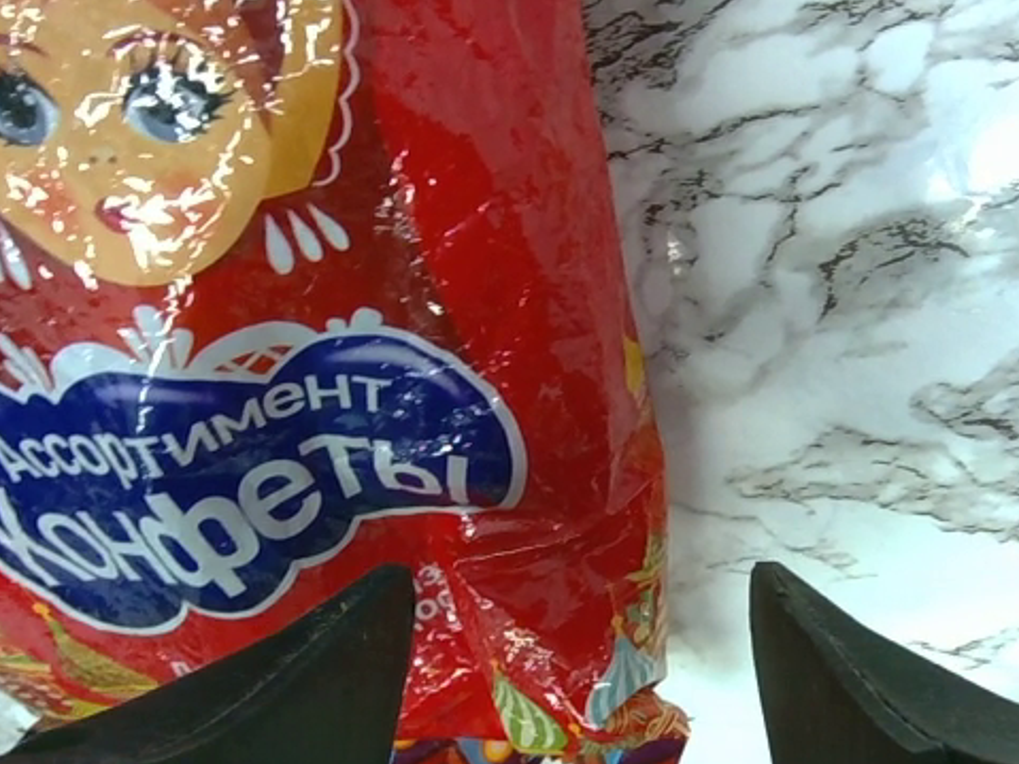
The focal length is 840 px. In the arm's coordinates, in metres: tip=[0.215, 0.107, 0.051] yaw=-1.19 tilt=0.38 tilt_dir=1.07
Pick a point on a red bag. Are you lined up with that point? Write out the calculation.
Red bag: at (277, 309)
Where the gripper would land: (582, 571)
Offset right in the picture ~ -0.039 m
Offset up in the picture ~ 0.054 m
Picture right, in the arm's axes = (cos(yaw), sin(yaw)) = (cos(-1.19), sin(-1.19)) = (0.372, -0.928)
Picture up, in the arm's axes = (-sin(yaw), cos(yaw)) = (0.928, 0.372)
Move = offset right * picture right + offset up * picture up = -0.039 * (0.372, -0.928) + 0.054 * (0.928, 0.372) = (0.036, 0.056) m
New position = tip + move = (0.215, 0.107) + (0.036, 0.056) = (0.251, 0.163) m
Length of the move = sqrt(0.036**2 + 0.056**2) = 0.067 m
Lined up (within 0.02 m)? 0.067 >= 0.02, so no
